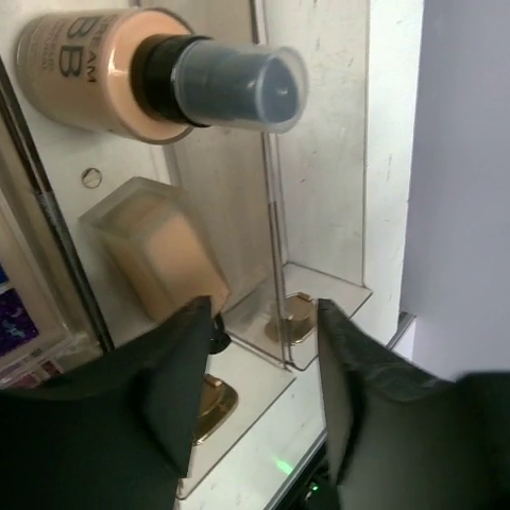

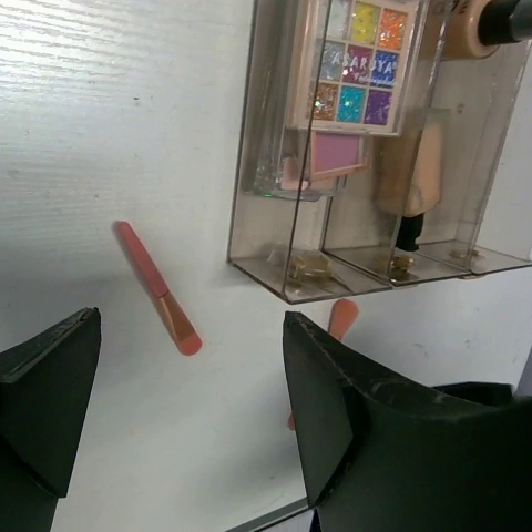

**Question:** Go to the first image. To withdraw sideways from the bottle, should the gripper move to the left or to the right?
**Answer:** right

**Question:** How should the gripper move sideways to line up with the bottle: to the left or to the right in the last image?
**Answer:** right

